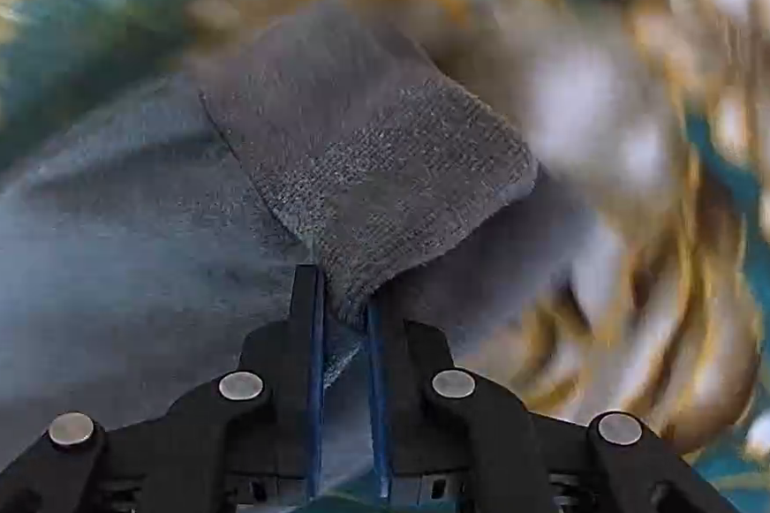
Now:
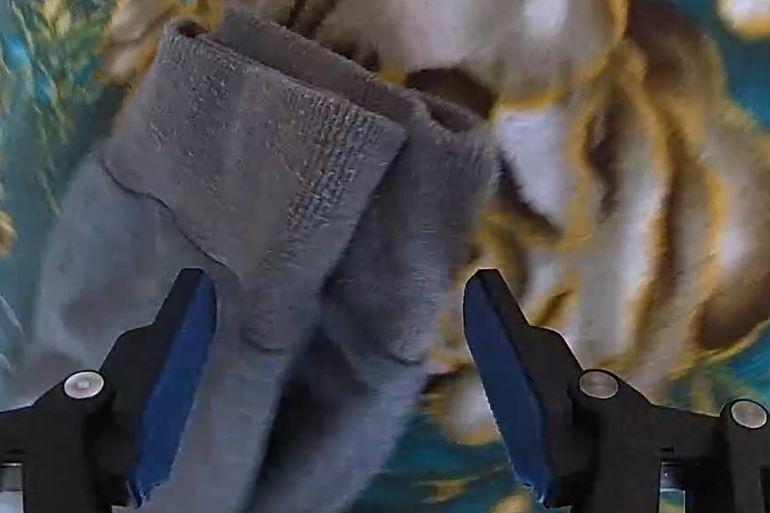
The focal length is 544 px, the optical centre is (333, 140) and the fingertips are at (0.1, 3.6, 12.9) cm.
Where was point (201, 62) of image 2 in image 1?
[353, 35]
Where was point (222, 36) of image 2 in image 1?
[367, 26]
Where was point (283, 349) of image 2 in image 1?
[343, 353]
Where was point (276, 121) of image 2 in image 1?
[434, 117]
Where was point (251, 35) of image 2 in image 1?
[394, 39]
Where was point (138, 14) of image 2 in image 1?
out of view
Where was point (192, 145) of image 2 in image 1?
[308, 105]
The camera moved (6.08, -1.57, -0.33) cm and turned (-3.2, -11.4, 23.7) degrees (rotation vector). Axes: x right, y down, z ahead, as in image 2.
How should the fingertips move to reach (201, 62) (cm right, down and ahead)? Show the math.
Match in image 1: (353, 35)
Lens distortion: small
With the camera's turn undone = (353, 35) rotated by (3.2, 11.4, -23.7) degrees = (409, -20)
Disparity in x = 409 − 201 = 208 px
Pixels from centre = 409 − 333 = 76 px
Depth = (focal length × move right − pixels from centre × move ahead) / disparity = (544 × 6.08 − 76 × (-0.33)) / 208 = (3307.52 − (-25.08)) / 208 = 3332.6 / 208 = 16.0 cm
Right of the camera = (x − centre x) × depth / focal length = (201 − 333) × 16.0 / 544 = -3.9 cm
Down from the camera = (y − centre y) × depth / focal length = (62 − 140) × 16.0 / 544 = -2.3 cm
From the fingertips = (right, down, depth) − fingertips = (-3.9, -2.3, 16.0) − (0.1, 3.6, 12.9) = (-4.0, -5.9, 3.1) cm
If I closed now, would that point be between the fingertips? no
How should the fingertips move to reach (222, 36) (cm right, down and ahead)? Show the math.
Match in image 1: (367, 26)
Lens distortion: small
With the camera's turn undone = (367, 26) rotated by (3.2, 11.4, -23.7) degrees = (419, -35)
Disparity in x = 419 − 222 = 197 px
Pixels from centre = 419 − 333 = 86 px
Depth = (focal length × move right − pixels from centre × move ahead) / disparity = (544 × 6.08 − 86 × (-0.33)) / 197 = (3307.52 − (-28.38)) / 197 = 3335.9 / 197 = 16.9 cm
Right of the camera = (x − centre x) × depth / focal length = (222 − 333) × 16.9 / 544 = -3.4 cm
Down from the camera = (y − centre y) × depth / focal length = (36 − 140) × 16.9 / 544 = -3.2 cm
From the fingertips = (right, down, depth) − fingertips = (-3.4, -3.2, 16.9) − (0.1, 3.6, 12.9) = (-3.5, -6.8, 4.0) cm
If I closed now, would that point be between the fingertips? no
